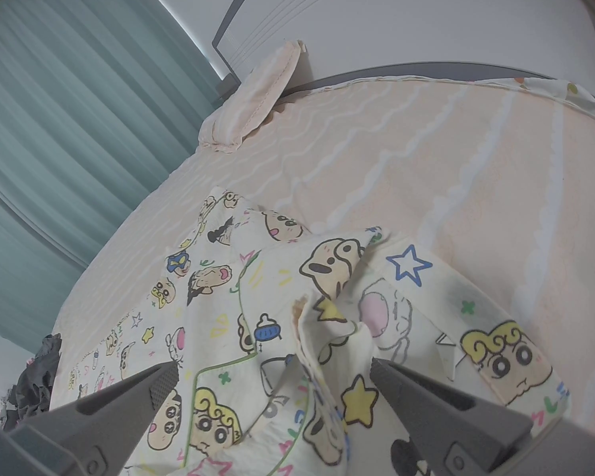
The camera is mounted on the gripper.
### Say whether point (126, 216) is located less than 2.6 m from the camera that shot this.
Yes

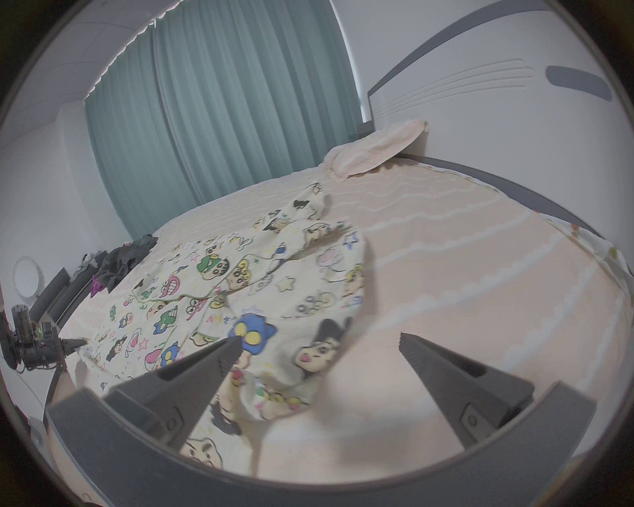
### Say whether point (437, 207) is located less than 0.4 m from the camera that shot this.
Yes

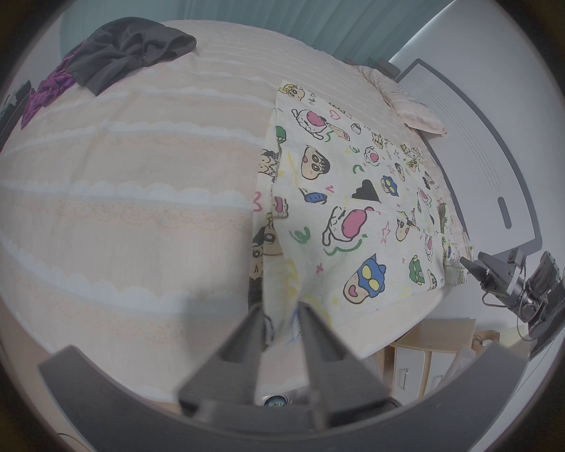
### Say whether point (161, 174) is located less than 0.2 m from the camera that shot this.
Yes

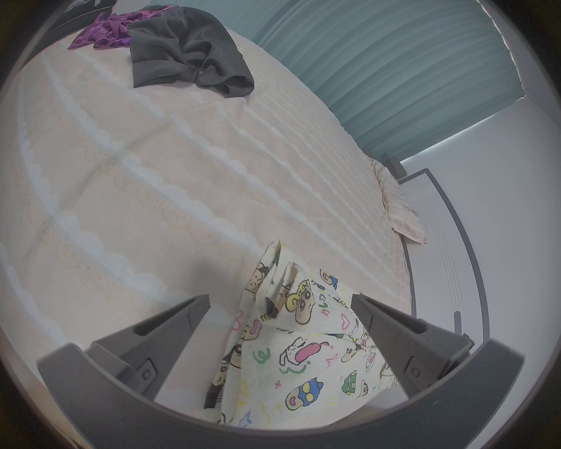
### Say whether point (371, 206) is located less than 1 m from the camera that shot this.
Yes

